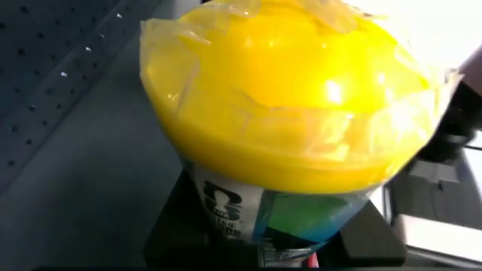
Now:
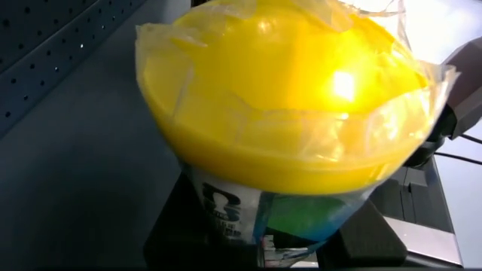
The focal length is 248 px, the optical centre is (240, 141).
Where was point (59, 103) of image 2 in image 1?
[77, 126]
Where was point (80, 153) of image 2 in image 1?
[103, 177]
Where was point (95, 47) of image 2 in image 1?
[106, 65]
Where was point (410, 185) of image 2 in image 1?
[441, 182]
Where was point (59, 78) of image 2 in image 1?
[74, 100]
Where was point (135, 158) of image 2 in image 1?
[158, 179]
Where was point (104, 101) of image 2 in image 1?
[121, 120]
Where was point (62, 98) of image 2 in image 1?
[80, 120]
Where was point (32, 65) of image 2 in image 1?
[48, 90]
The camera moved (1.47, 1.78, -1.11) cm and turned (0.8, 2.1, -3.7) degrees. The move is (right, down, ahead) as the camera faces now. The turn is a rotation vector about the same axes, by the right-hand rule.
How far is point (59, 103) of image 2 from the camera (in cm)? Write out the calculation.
In image 1: (77, 126)
Lens distortion: small
With the camera's turn undone = (77, 126) rotated by (-0.8, -2.1, 3.7) degrees = (65, 118)
Disparity in y = 118 - 103 = 15 px
Pixels from centre = 118 - 141 = -23 px
Depth = (focal length * move down - pixels from centre * move ahead) / disparity = (248 * 1.78 - (-23) * (-1.11)) / 15 = (441.44 - 25.53) / 15 = 415.91 / 15 = 27.7 cm
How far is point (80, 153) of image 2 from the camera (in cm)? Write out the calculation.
In image 1: (103, 177)
Lens distortion: small
With the camera's turn undone = (103, 177) rotated by (-0.8, -2.1, 3.7) degrees = (88, 172)
Disparity in y = 172 - 153 = 19 px
Pixels from centre = 172 - 141 = 31 px
Depth = (focal length * move down - pixels from centre * move ahead) / disparity = (248 * 1.78 - 31 * (-1.11)) / 19 = (441.44 - (-34.41)) / 19 = 475.85 / 19 = 25.0 cm
